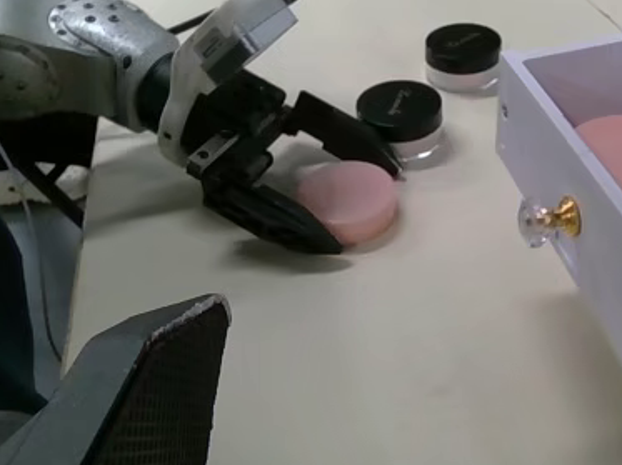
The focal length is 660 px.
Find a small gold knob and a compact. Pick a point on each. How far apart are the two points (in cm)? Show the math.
Small gold knob: at (539, 222), depth ≈ 21.2 cm
Compact: at (402, 109), depth ≈ 38.9 cm
Gap in the image plane ≈ 8.5 cm
Depth gap = 38.9 - 21.2 = 17.7 cm
Distance = √(gap in the image plane² + depth gap²) = √(8.5² + 17.7²) = 19.6 cm
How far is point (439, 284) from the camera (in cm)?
32.0
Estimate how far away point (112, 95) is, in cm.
35.4
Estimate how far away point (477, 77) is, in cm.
44.2
